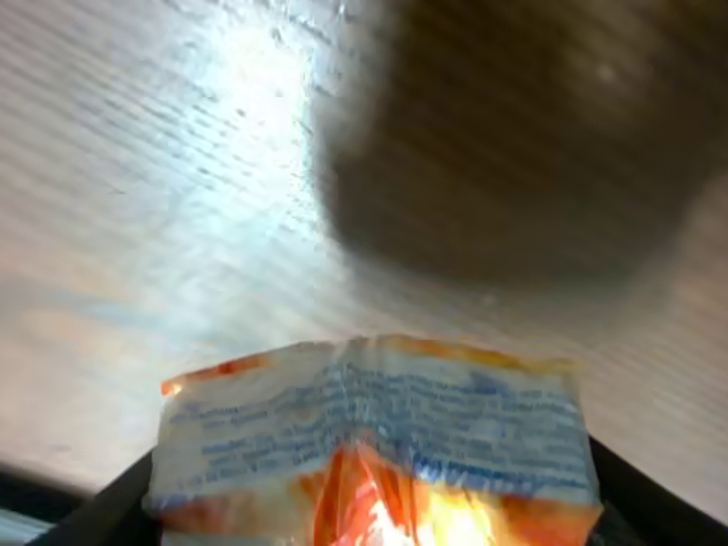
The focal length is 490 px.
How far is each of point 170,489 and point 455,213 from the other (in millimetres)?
71

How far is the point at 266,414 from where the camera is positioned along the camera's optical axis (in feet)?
0.230

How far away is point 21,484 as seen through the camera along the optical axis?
0.253 meters

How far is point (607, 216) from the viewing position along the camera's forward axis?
0.098 meters

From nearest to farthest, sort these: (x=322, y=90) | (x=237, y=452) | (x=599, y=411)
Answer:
(x=237, y=452), (x=322, y=90), (x=599, y=411)

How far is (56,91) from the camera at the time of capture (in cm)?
9.5

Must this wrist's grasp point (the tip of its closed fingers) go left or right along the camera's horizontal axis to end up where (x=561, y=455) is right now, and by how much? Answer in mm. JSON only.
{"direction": "right", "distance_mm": 28}

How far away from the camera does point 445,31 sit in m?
0.079

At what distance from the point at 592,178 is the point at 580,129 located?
0.035 ft

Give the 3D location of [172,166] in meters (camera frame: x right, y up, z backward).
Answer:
(-0.041, 0.023, -0.103)

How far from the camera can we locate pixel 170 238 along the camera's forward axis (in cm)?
11.8

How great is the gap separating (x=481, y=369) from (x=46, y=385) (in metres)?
0.172

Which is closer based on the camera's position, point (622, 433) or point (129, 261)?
point (129, 261)

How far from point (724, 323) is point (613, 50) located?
0.073 meters

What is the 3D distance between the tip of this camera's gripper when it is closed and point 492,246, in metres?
0.051

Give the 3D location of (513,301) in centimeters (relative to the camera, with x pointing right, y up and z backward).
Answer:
(3.5, -0.7, -11.7)

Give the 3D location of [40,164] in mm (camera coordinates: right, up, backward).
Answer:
(-72, 24, -108)

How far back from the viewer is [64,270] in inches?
5.18

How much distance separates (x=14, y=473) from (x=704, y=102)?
0.313 metres

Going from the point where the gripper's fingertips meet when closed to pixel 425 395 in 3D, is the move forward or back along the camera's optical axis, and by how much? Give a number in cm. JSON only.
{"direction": "back", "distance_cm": 2.5}

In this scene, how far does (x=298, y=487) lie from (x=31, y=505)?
0.932 ft

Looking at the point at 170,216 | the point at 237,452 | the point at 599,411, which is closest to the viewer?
the point at 237,452

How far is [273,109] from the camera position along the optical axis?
0.092 meters

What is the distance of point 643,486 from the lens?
0.064 meters

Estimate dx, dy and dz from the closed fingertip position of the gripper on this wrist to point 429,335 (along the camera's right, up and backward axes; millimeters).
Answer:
(19, 18, -35)

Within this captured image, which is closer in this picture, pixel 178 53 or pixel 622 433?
pixel 178 53

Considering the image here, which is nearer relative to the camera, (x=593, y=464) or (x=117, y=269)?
(x=593, y=464)
